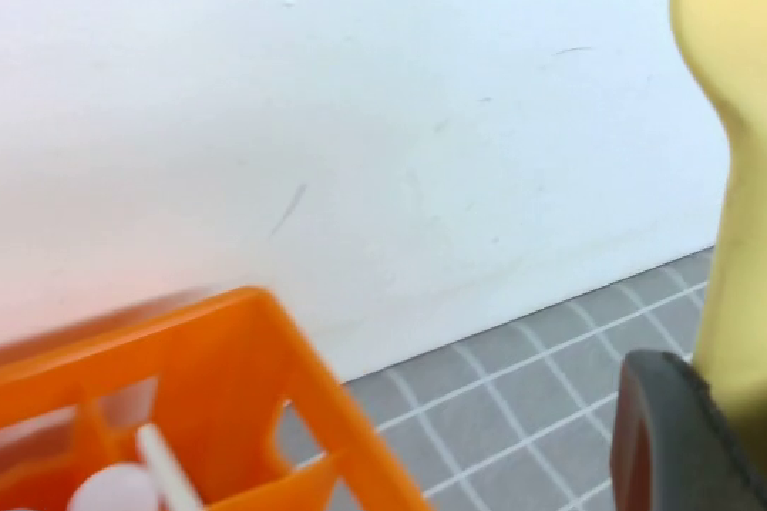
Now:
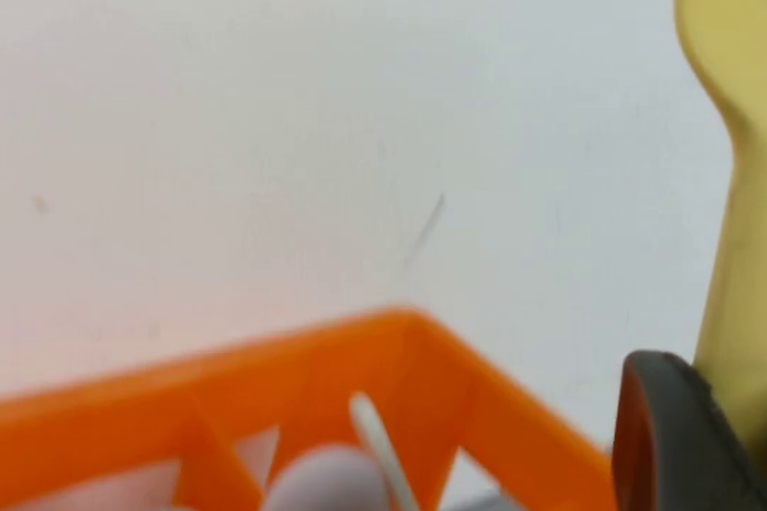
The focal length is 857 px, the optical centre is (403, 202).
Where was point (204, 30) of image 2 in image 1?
[108, 73]
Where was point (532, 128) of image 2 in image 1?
[418, 117]
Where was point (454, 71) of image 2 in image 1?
[340, 82]
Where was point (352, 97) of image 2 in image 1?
[244, 110]
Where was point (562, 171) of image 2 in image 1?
[448, 148]
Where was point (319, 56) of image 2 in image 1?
[212, 83]
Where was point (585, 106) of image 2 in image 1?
[469, 95]
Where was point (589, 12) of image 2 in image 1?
[472, 21]
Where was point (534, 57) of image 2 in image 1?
[417, 62]
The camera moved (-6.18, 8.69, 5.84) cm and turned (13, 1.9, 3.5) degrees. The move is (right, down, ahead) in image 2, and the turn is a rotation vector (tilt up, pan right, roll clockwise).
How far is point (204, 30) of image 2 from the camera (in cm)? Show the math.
Same point in image 1: (108, 73)
Lens distortion: small
With the camera's turn undone = (108, 73) rotated by (-13, -1.9, -3.5) degrees = (76, 287)
Disparity in y = 287 − 30 = 257 px
Pixels from centre = 287 − 202 = 85 px
Depth = (focal length × move down − pixels from centre × move ahead) / disparity = (857 × 8.69 − 85 × 5.84) / 257 = (7447.33 − 496.4) / 257 = 6950.93 / 257 = 27.0 cm
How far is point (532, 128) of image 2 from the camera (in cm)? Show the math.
Same point in image 1: (418, 117)
Lens distortion: small
With the camera's turn undone = (418, 117) rotated by (-13, -1.9, -3.5) degrees = (390, 312)
Disparity in y = 312 − 128 = 184 px
Pixels from centre = 312 − 202 = 110 px
Depth = (focal length × move down − pixels from centre × move ahead) / disparity = (857 × 8.69 − 110 × 5.84) / 184 = (7447.33 − 642.4) / 184 = 6804.93 / 184 = 37.0 cm
